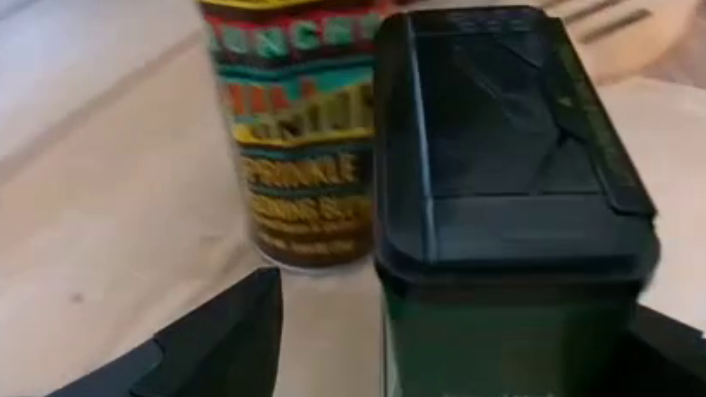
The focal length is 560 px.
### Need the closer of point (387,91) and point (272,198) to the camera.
Point (387,91)

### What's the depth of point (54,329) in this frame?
158 millimeters

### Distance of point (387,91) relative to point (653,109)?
168 millimeters

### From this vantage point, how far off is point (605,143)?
70 millimeters

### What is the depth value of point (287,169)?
140 millimeters

